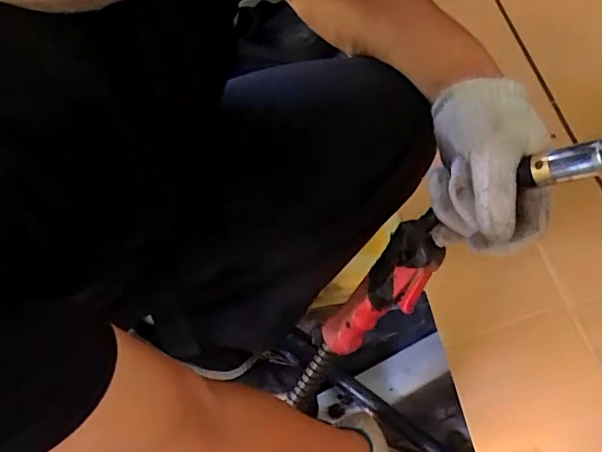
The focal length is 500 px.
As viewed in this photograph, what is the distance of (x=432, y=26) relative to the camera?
0.42 metres

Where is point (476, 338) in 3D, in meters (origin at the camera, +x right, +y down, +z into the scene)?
(0.237, 0.152, 0.664)

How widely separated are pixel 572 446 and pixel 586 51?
750 mm

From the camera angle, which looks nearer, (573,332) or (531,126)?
(531,126)

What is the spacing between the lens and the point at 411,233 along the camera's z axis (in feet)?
1.40

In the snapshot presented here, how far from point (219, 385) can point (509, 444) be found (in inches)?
15.20

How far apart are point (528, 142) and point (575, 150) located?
38mm

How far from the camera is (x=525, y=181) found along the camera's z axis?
1.125ft

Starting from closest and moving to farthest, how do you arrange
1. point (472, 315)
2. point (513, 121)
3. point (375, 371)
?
point (513, 121), point (472, 315), point (375, 371)

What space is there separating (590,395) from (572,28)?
747 mm

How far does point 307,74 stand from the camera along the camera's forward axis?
1.440ft

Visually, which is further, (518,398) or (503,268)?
(503,268)

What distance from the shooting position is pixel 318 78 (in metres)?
0.44

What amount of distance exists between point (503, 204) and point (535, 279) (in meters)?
0.39

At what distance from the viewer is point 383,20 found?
44.0 centimetres

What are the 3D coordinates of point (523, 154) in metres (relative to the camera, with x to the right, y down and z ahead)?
(0.159, -0.051, 0.349)

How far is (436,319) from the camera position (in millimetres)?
698

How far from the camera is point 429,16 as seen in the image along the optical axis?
422 millimetres

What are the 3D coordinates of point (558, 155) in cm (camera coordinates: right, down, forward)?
(17.2, -4.7, 32.5)

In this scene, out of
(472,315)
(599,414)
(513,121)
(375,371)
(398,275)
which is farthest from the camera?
(375,371)

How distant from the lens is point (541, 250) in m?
0.68

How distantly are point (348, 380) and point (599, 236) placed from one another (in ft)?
1.40
